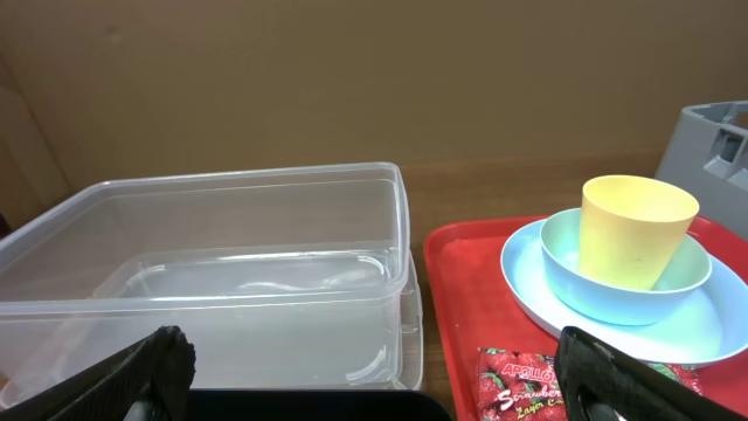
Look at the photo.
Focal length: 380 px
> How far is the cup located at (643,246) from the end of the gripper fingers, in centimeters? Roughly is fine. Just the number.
27
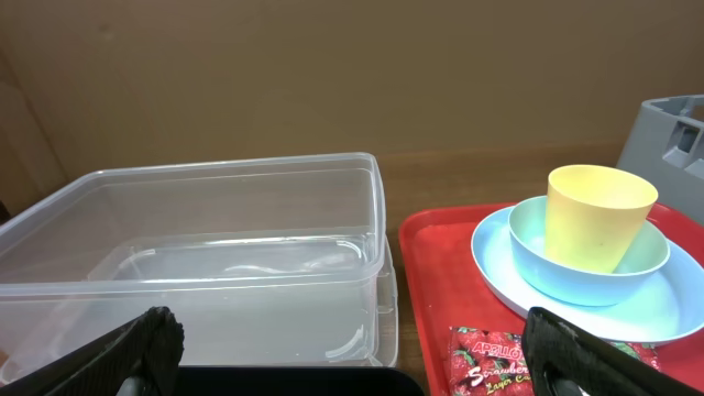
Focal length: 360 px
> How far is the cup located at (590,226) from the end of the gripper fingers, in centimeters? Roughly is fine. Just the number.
27
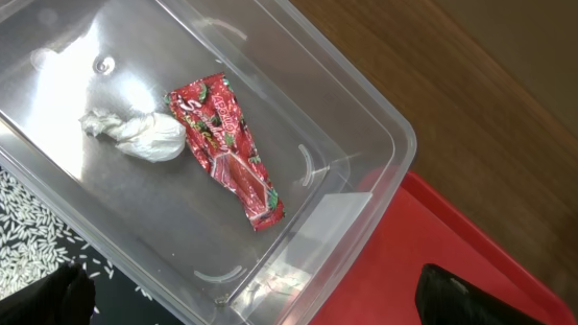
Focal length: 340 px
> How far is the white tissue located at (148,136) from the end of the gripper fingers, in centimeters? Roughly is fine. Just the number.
18
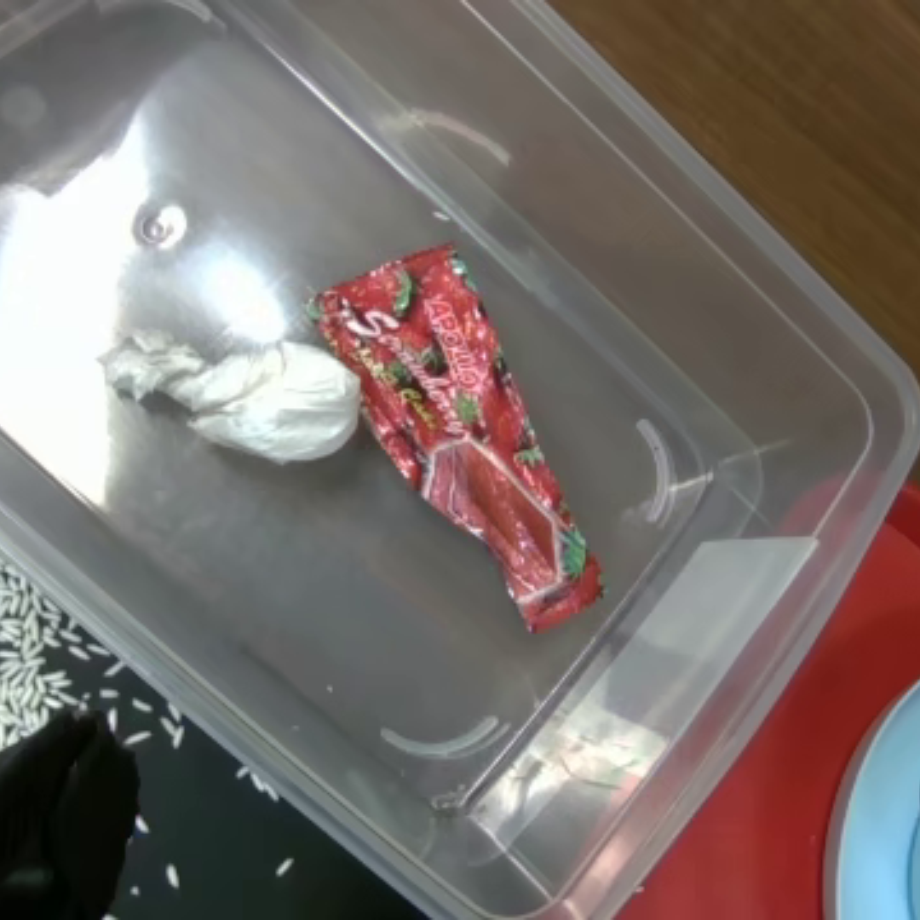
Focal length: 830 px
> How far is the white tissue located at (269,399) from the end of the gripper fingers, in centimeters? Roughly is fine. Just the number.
18
